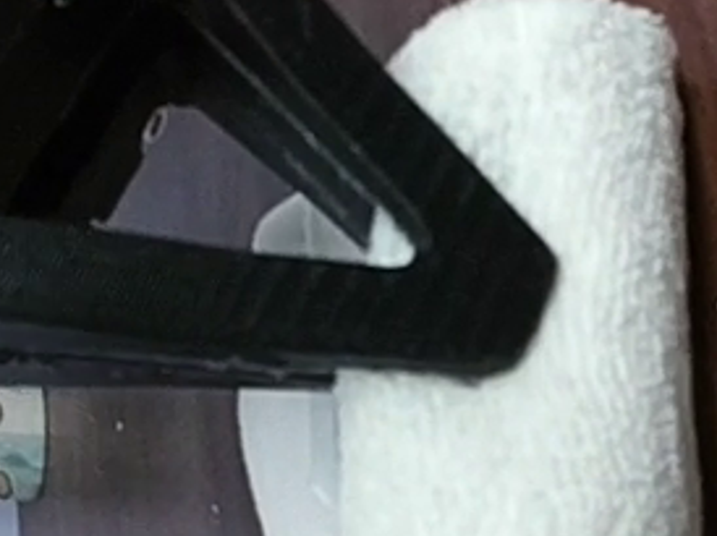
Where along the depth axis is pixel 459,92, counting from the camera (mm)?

Approximately 112 millimetres.

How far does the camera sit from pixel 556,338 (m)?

Approximately 0.095 metres.

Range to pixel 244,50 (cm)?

Approximately 9.7 centimetres.

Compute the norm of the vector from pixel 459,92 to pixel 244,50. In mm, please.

Approximately 30 millimetres.

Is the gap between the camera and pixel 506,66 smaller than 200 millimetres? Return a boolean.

True

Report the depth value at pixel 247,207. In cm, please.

Approximately 25.1 centimetres.

